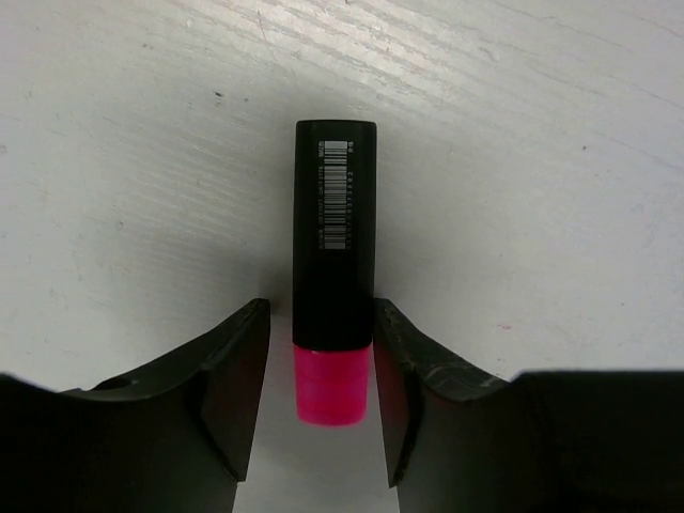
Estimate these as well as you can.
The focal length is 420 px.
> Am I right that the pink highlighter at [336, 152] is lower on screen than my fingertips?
no
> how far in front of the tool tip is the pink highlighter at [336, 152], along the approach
1.7 cm
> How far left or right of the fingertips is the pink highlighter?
right: 0.6 cm
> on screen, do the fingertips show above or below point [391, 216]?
below
